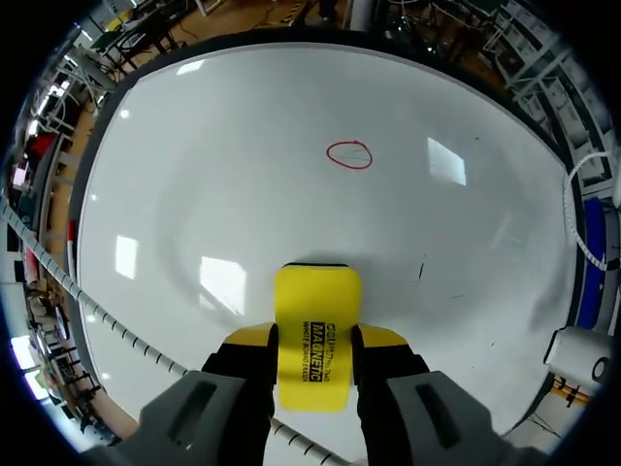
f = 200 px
Query: please estimate depth for the eraser located at x=317, y=330
Result: About 10.1 cm from the camera.
Query: As seen in the photo, which lies farther from the camera: the spot at x=146, y=169 or the spot at x=278, y=312?
Result: My answer is the spot at x=146, y=169.
Query: The spot at x=214, y=207: more than 8 cm from the lens or not?
Result: yes
Query: Compute the depth of the spot at x=443, y=329 in camera coordinates.
Result: Somewhere near 13.7 cm.
